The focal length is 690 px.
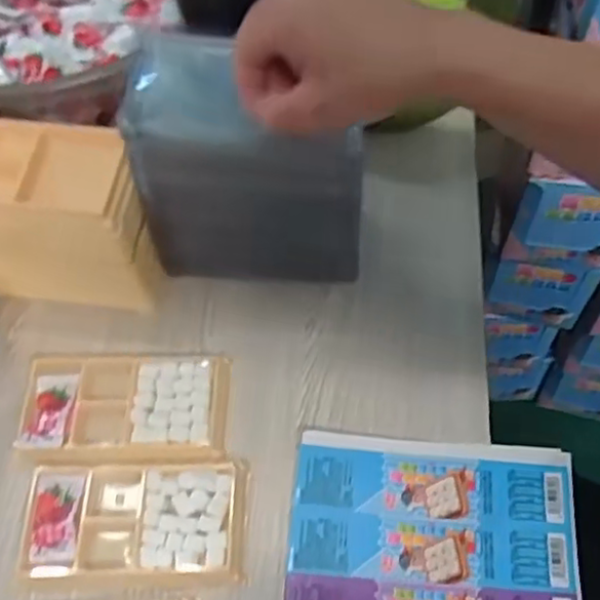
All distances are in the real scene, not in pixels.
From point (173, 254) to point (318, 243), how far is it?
103 millimetres

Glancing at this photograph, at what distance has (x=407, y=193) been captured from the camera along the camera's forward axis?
22.18 inches

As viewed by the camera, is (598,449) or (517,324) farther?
(598,449)

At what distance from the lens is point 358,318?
50.4 centimetres

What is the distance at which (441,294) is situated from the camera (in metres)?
0.507

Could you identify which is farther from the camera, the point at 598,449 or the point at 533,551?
the point at 598,449

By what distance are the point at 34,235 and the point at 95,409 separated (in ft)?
0.386

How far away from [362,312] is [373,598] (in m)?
0.208

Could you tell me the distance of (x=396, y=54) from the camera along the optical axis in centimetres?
34.4

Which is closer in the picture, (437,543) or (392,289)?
(437,543)

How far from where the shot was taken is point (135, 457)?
1.441ft

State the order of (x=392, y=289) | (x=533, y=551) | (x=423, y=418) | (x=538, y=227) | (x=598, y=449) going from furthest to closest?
(x=598, y=449), (x=538, y=227), (x=392, y=289), (x=423, y=418), (x=533, y=551)

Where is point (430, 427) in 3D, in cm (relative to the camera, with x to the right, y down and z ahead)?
(8.7, 8.5, 44.3)

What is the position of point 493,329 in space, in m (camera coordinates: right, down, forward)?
(0.279, 0.044, 0.972)

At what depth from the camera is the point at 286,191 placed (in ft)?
1.464

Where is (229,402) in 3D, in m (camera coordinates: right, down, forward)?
(-0.047, 0.070, 0.463)

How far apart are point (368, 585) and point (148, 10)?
50.3cm

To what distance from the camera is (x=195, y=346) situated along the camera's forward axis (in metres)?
0.498

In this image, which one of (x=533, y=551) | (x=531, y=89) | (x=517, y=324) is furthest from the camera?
(x=517, y=324)

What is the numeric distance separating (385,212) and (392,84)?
199 millimetres

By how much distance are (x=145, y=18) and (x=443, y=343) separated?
37.2 cm

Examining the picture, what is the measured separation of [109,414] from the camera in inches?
18.06

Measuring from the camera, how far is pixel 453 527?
0.404 m
